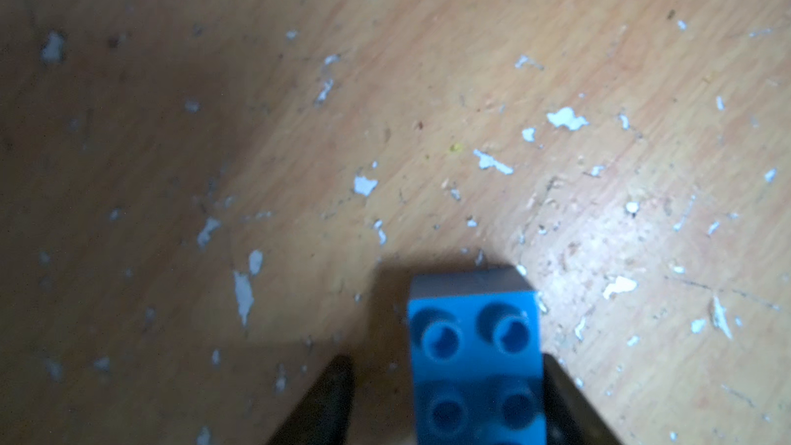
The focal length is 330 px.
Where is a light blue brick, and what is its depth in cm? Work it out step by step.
Location: (475, 374)
Endpoints: (413, 378), (543, 369)
Size in the image = sqrt((543 - 413)^2 + (378 - 369)^2) = 130 px
True size: about 3.0 cm
Depth = focal length * true size / size in the image = 330 * 3.0 / 130 = 7.6 cm
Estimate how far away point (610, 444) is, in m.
0.063
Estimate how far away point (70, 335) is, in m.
0.090
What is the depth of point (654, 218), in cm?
9.8
